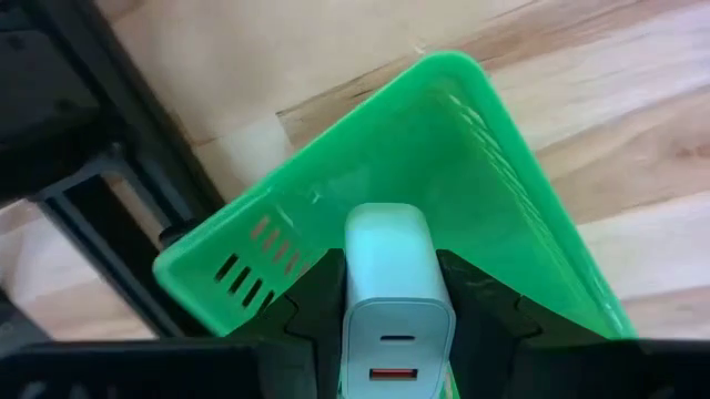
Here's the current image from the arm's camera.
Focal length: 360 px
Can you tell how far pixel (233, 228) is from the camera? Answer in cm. 13.8 cm
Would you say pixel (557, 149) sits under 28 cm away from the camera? Yes
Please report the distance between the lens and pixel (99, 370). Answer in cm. 3.5 cm
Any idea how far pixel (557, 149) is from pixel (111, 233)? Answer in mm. 199 mm
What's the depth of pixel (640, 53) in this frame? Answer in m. 0.115 m
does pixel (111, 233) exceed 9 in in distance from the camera No
